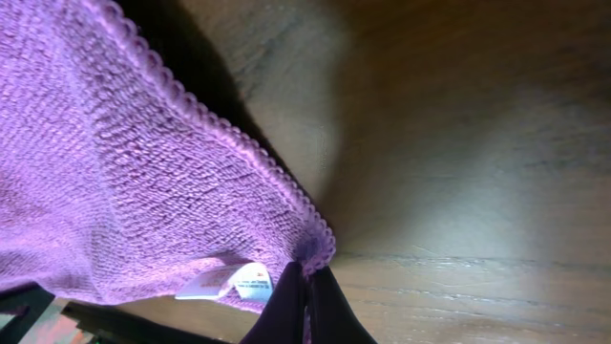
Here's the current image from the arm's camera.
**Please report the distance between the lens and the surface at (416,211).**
Looks like 6.6 centimeters.

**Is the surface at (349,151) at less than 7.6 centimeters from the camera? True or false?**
true

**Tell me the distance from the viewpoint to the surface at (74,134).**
Its depth is about 8.6 centimeters.

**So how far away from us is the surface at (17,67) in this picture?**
Depth: 7.5 centimeters.

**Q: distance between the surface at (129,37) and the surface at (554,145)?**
It comes to 7.2 centimeters.

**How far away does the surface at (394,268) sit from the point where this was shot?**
Looks like 8.5 centimeters.

